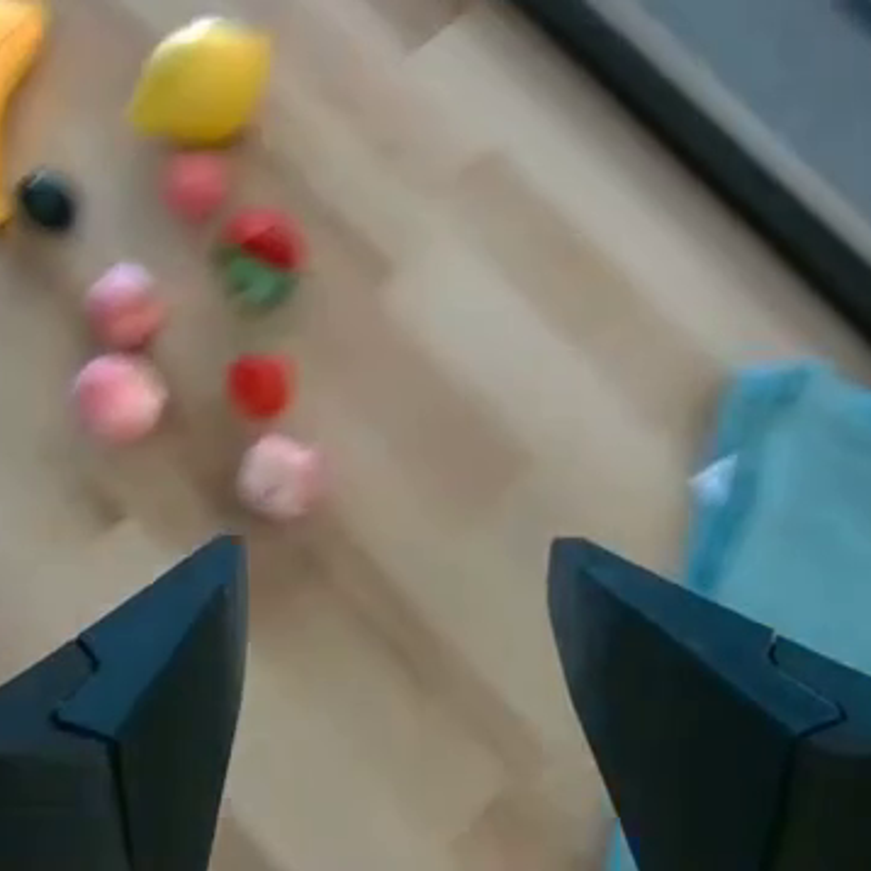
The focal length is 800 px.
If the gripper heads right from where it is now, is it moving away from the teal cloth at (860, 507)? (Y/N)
N
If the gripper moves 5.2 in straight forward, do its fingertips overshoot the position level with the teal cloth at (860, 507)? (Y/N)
N
